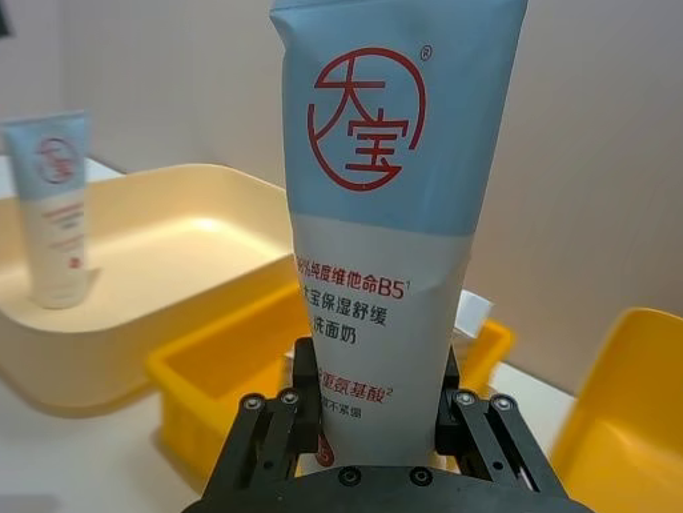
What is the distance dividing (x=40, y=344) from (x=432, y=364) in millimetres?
299

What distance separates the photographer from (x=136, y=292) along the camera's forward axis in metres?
0.534

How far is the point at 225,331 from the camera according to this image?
0.386 meters

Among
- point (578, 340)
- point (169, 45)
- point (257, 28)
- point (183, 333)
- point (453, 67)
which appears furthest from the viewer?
point (169, 45)

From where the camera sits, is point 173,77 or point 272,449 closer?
point 272,449

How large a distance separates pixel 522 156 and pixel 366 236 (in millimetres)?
364

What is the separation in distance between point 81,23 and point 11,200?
0.414 metres

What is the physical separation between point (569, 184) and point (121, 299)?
0.433 metres

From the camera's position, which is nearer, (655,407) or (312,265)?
(312,265)

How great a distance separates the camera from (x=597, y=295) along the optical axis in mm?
456

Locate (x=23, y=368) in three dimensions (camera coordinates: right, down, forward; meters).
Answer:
(-0.224, 0.079, 0.365)

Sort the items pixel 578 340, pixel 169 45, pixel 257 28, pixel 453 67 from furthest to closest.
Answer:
pixel 169 45 > pixel 257 28 > pixel 578 340 > pixel 453 67

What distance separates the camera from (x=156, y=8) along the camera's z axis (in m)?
0.676

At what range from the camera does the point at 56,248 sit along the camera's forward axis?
17.97 inches

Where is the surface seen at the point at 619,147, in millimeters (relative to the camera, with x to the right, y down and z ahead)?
(221, -87, 412)

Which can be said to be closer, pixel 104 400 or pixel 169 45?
pixel 104 400

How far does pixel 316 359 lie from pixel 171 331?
0.888 ft

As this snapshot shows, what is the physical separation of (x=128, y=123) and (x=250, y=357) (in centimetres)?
51.9

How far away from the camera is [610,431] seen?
0.449 m

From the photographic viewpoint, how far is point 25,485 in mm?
326

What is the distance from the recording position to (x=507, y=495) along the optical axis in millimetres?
115

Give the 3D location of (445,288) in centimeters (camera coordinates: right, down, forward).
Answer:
(2.7, 0.8, 13.7)

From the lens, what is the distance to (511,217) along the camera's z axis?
48.0 centimetres
